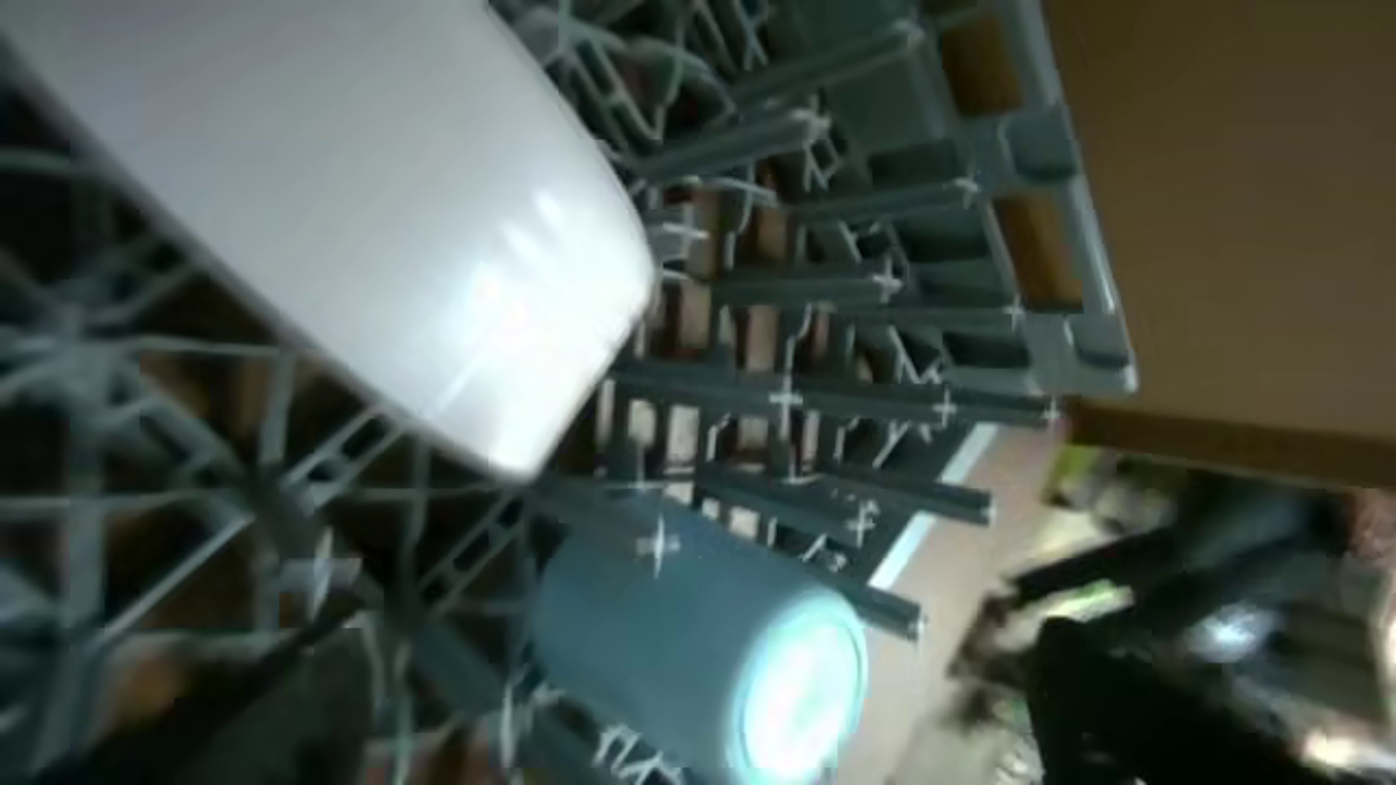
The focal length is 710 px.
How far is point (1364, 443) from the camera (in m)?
0.411
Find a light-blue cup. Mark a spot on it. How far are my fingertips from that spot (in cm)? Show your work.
Where the fingertips would meet: pixel (690, 650), depth ≈ 9.5 cm
Light-blue cup: pixel (686, 633), depth ≈ 18.4 cm
Forward = object depth - fingertip depth = 18.4 - 9.5 = 8.9 cm
Right of the fingertips ≈ -0.1 cm
Down from the fingertips ≈ 2.8 cm
Straight-line distance = √(forward² + right² + down²) = √(8.9² + (-0.1)² + 2.8²) = 9.3 cm
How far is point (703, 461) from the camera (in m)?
0.284
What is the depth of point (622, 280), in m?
0.133
